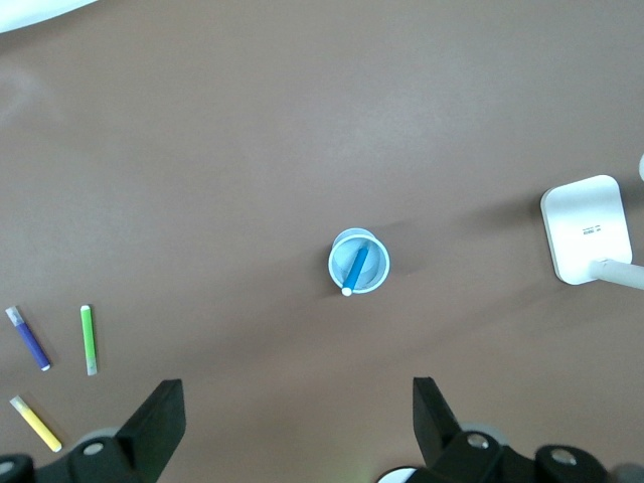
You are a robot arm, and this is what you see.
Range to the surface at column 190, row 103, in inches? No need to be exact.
26 in
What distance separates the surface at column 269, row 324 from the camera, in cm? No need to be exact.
70 cm
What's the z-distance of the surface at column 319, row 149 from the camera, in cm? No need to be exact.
65 cm
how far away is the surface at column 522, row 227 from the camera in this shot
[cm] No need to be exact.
66 cm
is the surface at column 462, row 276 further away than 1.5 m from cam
no
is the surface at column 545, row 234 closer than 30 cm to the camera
no
